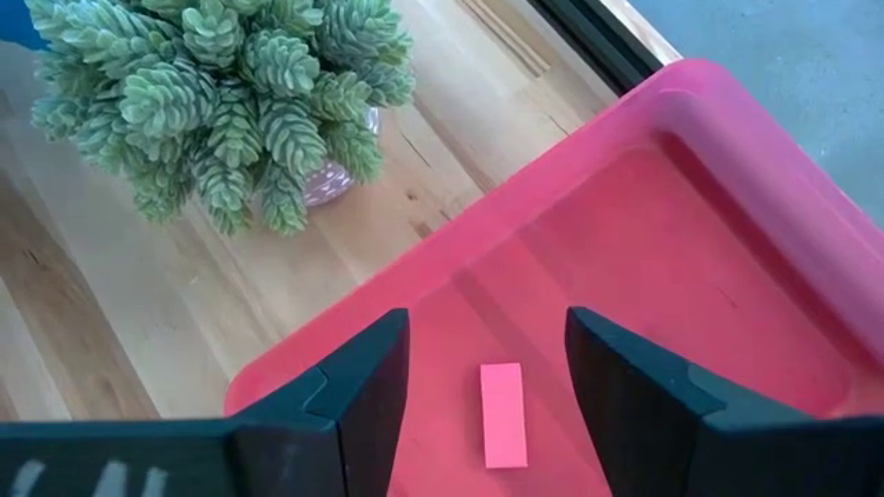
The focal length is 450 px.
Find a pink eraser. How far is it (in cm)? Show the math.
Position in the image: (503, 414)
Opposite edges: (500, 363), (506, 466)
Apparent span = √((506 − 500)² + (466 − 363)²) = 103 px
Actual span ≈ 5.1 cm
Distance from the camera = focal length × actual span ÷ apparent span = 450 × 5.1 ÷ 103 = 22.3 cm
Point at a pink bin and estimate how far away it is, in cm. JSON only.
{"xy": [718, 180], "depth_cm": 23.8}
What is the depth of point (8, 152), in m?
0.295
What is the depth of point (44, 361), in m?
0.266
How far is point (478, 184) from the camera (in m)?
0.262
